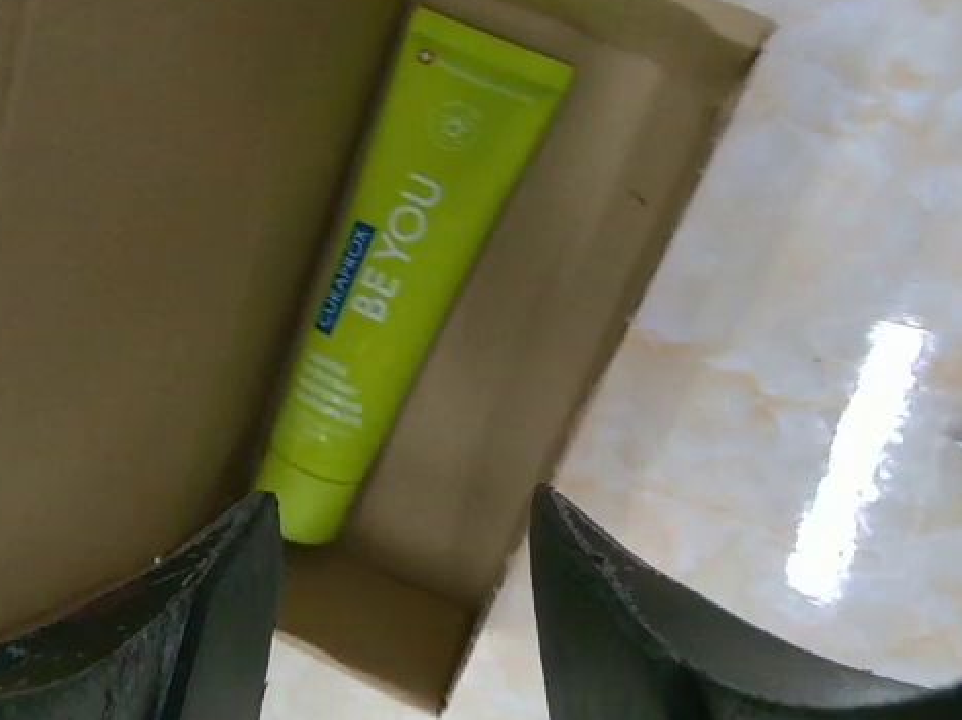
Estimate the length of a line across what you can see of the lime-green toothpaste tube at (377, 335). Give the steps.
True span ≈ 14.9 cm
Endpoints: (296, 540), (495, 38)
Span in the image = √((495 − 296)² + (540 − 38)²) = 540 px
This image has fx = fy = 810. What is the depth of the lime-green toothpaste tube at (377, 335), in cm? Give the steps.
Distance = focal length × true span / span in the image = 810 × 14.9 / 540 = 22.4 cm
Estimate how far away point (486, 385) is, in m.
0.242
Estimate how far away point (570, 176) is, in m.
0.223
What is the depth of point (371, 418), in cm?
23.0
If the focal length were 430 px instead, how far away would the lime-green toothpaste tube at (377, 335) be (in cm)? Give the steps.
Distance = focal length × true span / span in the image = 430 × 14.9 / 540 = 11.9 cm
